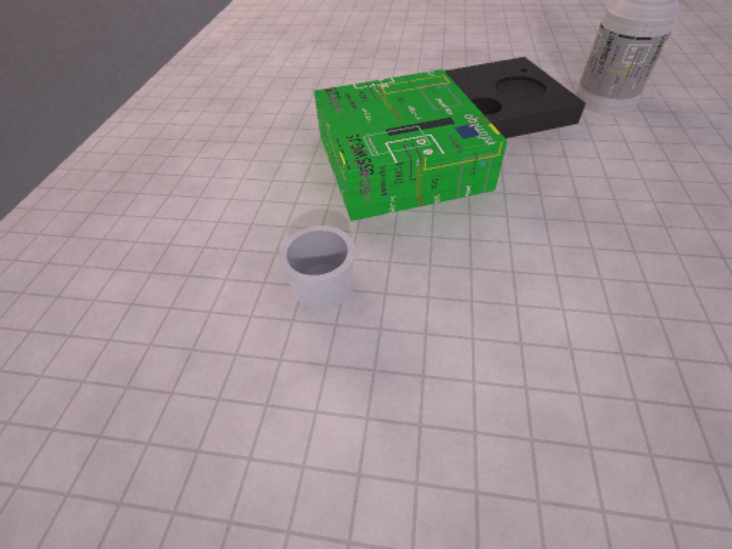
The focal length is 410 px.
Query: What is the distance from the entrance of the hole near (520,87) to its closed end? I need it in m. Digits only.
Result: 0.004
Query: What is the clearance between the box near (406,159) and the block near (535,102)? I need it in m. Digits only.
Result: 0.005
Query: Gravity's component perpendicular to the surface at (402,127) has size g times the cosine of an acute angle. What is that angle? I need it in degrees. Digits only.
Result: 0
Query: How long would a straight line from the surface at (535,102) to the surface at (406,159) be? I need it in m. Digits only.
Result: 0.173
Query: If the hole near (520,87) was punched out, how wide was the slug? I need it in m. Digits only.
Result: 0.047
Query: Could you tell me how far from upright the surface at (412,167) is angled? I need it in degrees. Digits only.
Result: 1
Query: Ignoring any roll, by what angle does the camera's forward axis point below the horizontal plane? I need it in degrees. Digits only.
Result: 50
